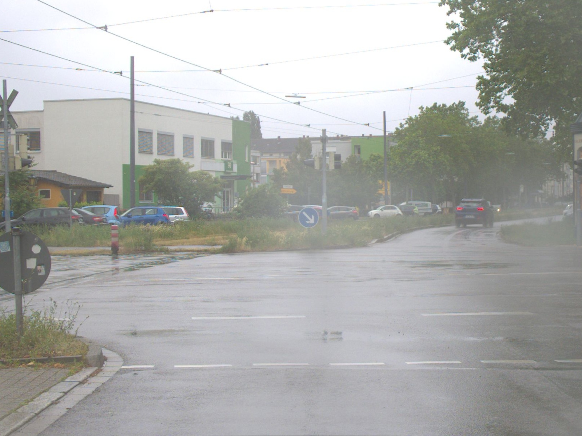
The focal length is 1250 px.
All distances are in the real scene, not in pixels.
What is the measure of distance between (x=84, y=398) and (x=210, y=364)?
2030 mm

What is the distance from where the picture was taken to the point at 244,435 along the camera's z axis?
7956 mm

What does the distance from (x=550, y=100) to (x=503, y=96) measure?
2.09 meters

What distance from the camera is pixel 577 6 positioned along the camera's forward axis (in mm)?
48929

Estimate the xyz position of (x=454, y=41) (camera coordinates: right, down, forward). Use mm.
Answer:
(7291, -7815, 55374)

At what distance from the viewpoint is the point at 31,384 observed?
9958 millimetres

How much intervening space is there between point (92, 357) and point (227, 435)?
130 inches

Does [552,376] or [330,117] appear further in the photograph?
[330,117]

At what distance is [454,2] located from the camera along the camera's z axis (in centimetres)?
5501

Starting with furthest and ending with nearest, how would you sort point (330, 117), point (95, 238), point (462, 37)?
point (462, 37)
point (95, 238)
point (330, 117)

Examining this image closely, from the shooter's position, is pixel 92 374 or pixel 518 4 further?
pixel 518 4

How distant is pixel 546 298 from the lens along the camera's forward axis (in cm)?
1833

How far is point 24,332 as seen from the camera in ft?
38.6

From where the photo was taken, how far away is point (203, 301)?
59.7ft

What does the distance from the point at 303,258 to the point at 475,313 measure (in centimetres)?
1296

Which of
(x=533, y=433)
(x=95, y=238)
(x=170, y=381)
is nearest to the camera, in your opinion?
(x=533, y=433)

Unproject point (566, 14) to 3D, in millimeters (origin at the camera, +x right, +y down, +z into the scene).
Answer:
(10804, -7932, 48819)

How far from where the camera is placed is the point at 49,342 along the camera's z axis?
36.6 feet

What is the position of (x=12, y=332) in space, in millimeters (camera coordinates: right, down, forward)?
(-2517, 1029, 11303)

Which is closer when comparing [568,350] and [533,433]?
[533,433]

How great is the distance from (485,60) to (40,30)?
46278 millimetres

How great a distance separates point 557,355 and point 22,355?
4.95 meters

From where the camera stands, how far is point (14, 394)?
371 inches
